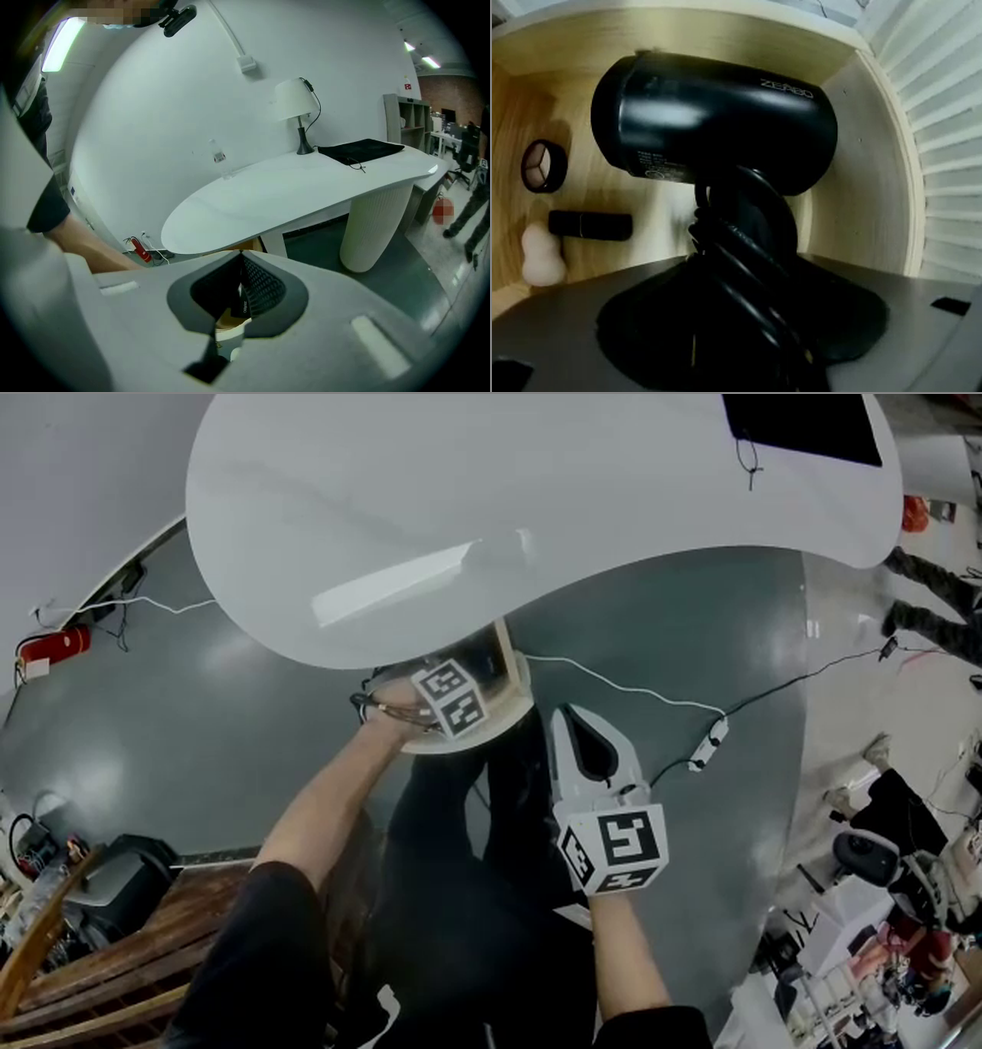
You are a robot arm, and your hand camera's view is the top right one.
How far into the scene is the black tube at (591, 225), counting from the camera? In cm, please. Approx. 12.5 cm
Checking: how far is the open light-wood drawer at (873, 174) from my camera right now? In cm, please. Approx. 8.7 cm
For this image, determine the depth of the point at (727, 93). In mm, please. Approx. 76 mm
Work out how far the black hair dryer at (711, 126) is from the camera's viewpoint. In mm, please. Approx. 80 mm
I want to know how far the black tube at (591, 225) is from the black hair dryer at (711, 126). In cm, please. Approx. 12.8 cm
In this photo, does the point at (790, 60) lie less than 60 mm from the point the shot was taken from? No
